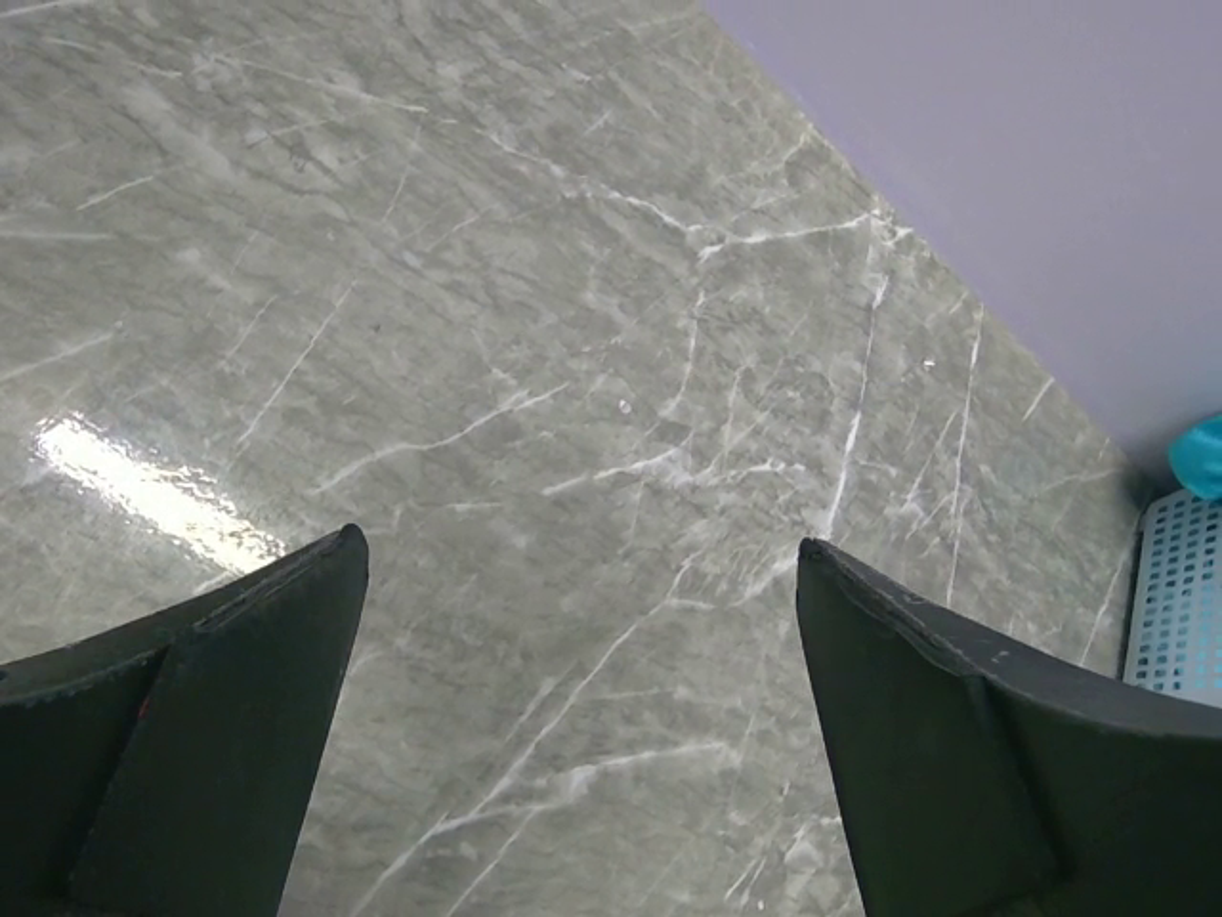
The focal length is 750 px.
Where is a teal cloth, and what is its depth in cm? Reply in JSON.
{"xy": [1194, 453], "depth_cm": 54.6}
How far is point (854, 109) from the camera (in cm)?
49.4
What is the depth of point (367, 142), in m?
0.346
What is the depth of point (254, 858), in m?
0.104
